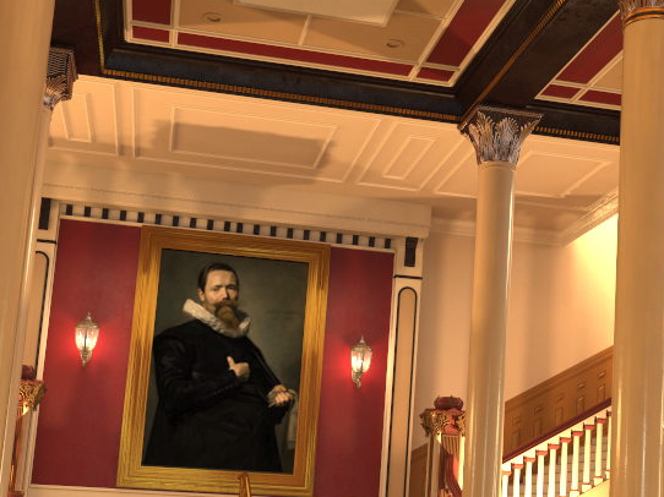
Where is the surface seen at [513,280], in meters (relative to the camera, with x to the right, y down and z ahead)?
(2.67, 0.47, 15.36)

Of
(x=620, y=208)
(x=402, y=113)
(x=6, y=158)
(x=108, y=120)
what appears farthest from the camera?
(x=108, y=120)

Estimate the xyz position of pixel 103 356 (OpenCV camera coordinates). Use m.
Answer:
(-2.92, 1.42, 13.90)

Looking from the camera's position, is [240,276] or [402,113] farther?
[240,276]

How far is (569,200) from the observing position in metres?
14.1

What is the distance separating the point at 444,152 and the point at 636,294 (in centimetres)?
626

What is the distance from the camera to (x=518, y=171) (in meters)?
13.2

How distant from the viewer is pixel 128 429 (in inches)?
538

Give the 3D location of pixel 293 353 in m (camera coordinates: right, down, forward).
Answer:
(-0.48, 1.42, 14.31)

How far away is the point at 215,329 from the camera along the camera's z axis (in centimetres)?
1421

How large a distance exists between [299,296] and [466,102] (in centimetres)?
484

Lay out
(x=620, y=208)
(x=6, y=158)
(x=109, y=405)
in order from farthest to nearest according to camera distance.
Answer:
(x=109, y=405) → (x=620, y=208) → (x=6, y=158)

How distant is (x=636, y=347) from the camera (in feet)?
21.3

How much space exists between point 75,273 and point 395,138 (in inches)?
184

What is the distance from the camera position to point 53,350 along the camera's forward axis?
13.8m

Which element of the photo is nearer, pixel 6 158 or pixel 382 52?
pixel 6 158

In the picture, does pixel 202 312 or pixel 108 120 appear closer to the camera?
pixel 108 120

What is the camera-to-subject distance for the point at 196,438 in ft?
45.4

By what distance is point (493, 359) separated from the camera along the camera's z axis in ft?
31.6

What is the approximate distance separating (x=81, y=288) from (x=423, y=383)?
480 centimetres

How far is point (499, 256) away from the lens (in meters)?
9.87

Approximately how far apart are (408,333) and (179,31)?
6.22m

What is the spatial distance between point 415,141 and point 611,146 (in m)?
2.22
